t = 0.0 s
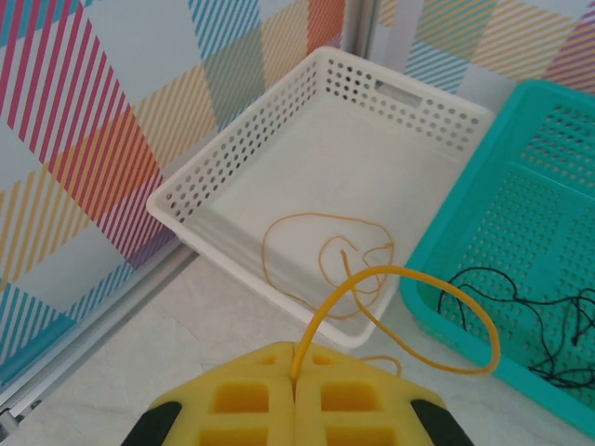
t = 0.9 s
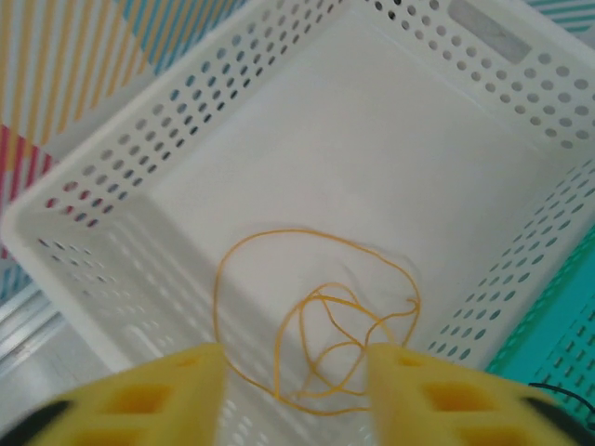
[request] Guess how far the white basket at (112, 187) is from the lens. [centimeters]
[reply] 26.1
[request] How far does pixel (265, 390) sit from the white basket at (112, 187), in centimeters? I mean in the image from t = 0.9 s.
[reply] 18.2
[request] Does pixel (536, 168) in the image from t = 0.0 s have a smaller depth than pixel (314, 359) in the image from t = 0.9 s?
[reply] no
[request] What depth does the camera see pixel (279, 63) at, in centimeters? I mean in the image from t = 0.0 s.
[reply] 46.4
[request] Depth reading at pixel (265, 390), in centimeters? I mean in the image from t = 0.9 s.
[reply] 25.9
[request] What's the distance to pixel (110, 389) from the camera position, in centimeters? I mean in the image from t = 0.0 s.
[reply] 35.0
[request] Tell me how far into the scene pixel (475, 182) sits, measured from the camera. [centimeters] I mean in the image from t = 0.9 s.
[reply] 29.2
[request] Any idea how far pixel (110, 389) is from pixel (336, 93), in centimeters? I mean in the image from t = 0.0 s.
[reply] 47.1
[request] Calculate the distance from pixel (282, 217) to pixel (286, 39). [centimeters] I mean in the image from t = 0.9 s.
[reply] 14.5
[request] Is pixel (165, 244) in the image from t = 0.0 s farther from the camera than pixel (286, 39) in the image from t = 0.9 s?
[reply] yes
